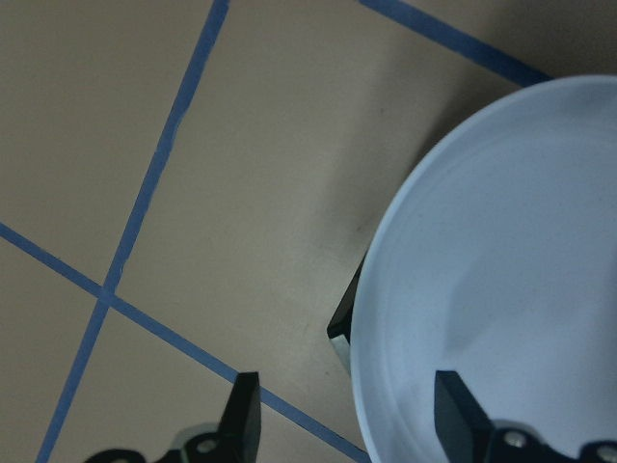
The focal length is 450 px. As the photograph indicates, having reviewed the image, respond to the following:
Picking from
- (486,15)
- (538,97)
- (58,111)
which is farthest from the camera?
(58,111)

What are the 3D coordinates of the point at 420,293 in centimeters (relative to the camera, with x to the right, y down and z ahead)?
(5.4, 2.9, 21.8)

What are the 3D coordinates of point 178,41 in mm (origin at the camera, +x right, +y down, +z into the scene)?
(-75, -108, 253)

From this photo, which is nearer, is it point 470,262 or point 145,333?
point 470,262

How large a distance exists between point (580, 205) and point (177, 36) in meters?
0.23

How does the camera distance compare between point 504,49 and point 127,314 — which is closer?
point 504,49

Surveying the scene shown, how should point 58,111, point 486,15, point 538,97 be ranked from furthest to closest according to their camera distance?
point 58,111 → point 486,15 → point 538,97

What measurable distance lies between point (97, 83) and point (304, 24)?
0.430 ft

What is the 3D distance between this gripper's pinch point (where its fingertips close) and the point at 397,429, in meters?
0.06

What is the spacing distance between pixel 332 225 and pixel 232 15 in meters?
0.13

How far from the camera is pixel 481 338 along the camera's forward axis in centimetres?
22.9

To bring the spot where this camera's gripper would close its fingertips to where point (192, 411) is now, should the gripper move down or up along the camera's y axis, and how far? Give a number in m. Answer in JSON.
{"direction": "down", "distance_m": 0.063}

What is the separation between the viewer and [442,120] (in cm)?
22.8

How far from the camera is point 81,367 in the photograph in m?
0.32

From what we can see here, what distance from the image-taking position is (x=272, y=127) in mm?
250

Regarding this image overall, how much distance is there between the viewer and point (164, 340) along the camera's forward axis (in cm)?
29.7

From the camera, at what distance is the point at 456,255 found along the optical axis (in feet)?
0.71

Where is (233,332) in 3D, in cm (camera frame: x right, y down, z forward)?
(-4.9, 6.2, 28.2)

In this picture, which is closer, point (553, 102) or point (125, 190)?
point (553, 102)

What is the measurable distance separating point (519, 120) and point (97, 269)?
26.3 centimetres

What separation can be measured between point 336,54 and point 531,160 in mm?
110

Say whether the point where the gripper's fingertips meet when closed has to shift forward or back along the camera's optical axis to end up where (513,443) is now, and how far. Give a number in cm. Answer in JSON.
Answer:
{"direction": "back", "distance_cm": 5.4}

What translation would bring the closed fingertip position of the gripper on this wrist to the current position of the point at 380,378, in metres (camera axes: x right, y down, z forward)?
(0.019, 0.009, 0.044)

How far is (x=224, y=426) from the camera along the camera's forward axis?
0.389 feet

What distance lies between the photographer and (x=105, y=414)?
32.2 cm

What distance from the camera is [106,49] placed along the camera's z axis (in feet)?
0.86

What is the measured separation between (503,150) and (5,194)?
31.1cm
